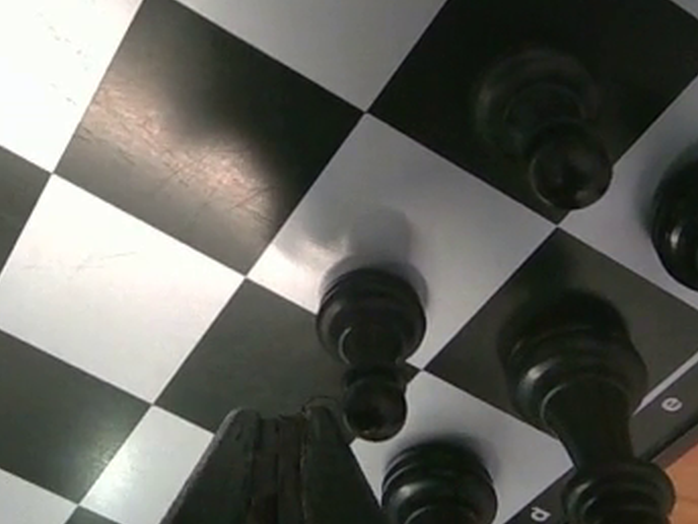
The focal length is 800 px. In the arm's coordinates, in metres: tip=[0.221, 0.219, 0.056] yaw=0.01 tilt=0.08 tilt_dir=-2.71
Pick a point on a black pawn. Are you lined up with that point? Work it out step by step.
Black pawn: at (372, 342)
Going straight down, the gripper lands at: (301, 308)
Error right in the image ~ 0.010 m
Error up in the image ~ 0.001 m
Image right, in the arm's axes = (cos(yaw), sin(yaw)) = (cos(0.01), sin(0.01)) = (1.000, 0.010)
Image up, in the arm's axes = (-sin(yaw), cos(yaw)) = (-0.010, 1.000)
Move = error right * image right + error up * image up = 0.010 * (1.000, 0.010) + 0.001 * (-0.010, 1.000) = (0.010, 0.001) m
New position = tip + move = (0.221, 0.219) + (0.010, 0.001) = (0.231, 0.220) m
Distance to move = sqrt(0.010**2 + 0.001**2) = 0.010 m
Lined up (within 0.02 m)? 0.010 < 0.02, so yes
